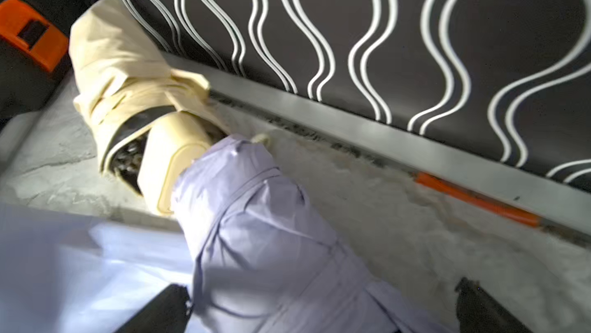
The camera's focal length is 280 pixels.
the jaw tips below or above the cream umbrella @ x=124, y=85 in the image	below
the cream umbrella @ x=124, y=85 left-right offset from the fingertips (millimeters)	left 120
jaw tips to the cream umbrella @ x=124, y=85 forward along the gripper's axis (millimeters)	98
